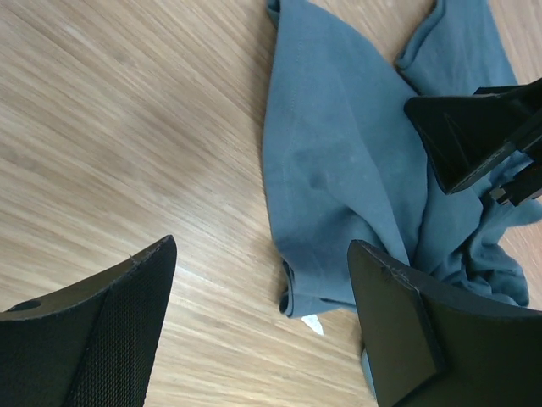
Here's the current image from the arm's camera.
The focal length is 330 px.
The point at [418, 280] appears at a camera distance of 0.096 meters.
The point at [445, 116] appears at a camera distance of 0.222 meters.
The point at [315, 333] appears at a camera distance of 0.284 meters.
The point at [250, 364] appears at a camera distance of 0.255 meters.
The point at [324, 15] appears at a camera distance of 0.206 meters.
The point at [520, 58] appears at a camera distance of 0.351 meters.
